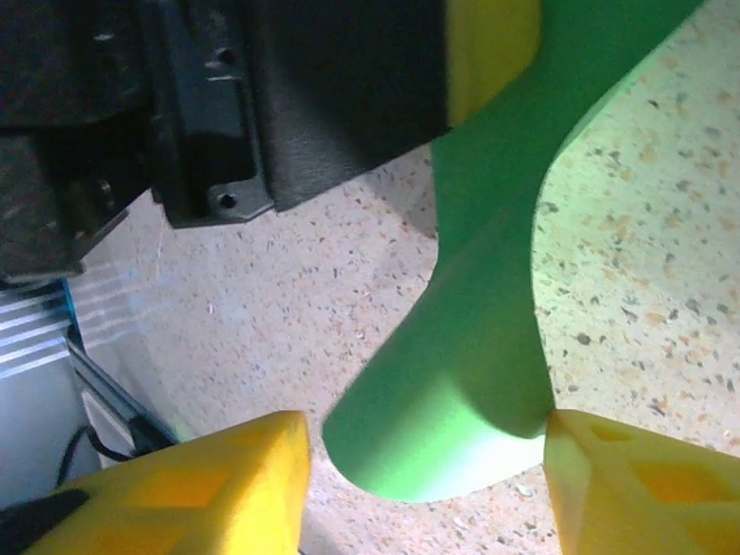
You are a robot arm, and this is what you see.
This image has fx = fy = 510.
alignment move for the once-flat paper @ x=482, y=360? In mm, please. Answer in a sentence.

Move the gripper 12 mm to the right and 3 mm up.

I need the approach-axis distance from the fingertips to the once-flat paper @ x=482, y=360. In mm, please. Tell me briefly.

Around 19 mm to go.

